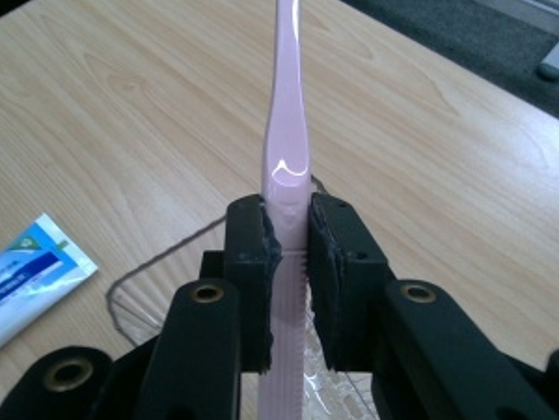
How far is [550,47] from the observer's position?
121.9 cm

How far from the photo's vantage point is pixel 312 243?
0.310 ft

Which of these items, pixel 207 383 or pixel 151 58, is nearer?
pixel 207 383

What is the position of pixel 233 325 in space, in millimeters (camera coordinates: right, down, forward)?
(-7, 18, 63)

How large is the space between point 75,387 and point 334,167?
10.12 inches

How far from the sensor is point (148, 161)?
29.4cm

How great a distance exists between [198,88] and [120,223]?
0.13 metres

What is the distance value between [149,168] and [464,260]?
0.22 meters

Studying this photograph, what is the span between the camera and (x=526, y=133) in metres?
0.31

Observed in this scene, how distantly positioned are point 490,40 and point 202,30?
116.6 cm

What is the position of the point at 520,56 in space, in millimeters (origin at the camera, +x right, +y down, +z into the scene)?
(691, -440, 1203)

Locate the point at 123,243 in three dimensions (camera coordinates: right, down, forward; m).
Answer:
(-0.104, 0.022, 0.264)

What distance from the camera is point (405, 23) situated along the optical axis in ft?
4.14

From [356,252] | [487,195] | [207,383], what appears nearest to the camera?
[207,383]

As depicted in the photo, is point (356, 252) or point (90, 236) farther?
point (90, 236)

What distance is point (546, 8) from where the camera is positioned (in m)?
1.30

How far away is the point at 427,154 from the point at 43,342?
28.5cm

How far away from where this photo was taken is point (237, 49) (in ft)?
1.14

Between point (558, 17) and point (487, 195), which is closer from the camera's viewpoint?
point (487, 195)

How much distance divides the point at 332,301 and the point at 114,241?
0.722 feet

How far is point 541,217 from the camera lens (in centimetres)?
28.2

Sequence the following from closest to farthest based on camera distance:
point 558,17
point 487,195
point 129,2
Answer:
point 487,195
point 129,2
point 558,17

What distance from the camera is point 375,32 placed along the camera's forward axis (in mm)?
360
